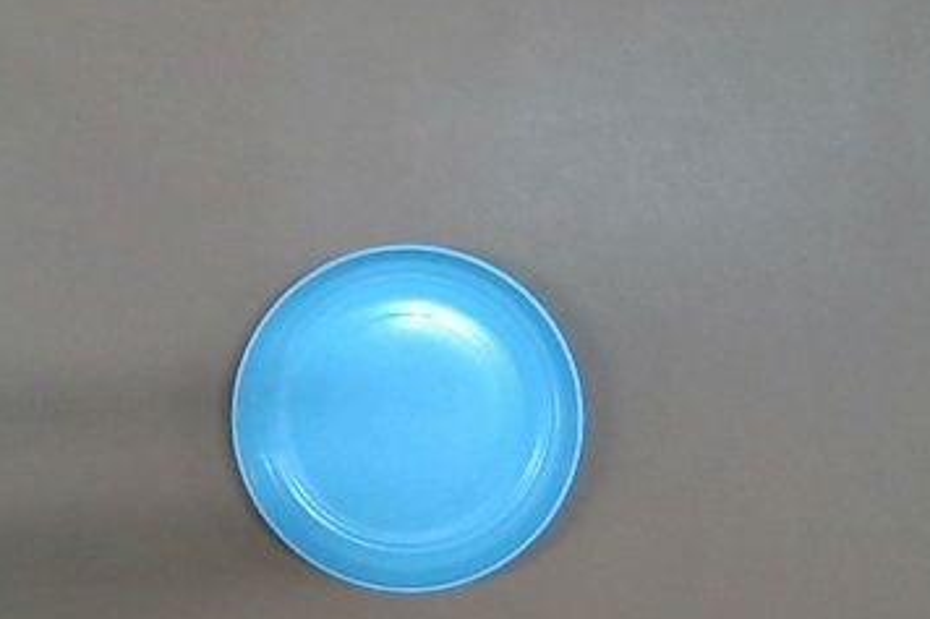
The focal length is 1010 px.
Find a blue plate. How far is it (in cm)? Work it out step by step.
Location: (406, 413)
Endpoints: (231, 419), (583, 419)
Span in the image = 583 − 231 = 352 px
Real span ≈ 19.9 cm
Distance from the camera = focal length × real span ÷ span in the image = 1010 × 19.9 ÷ 352 = 57.1 cm
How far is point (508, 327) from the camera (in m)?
0.576
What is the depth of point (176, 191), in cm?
58.0
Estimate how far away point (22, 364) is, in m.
0.591
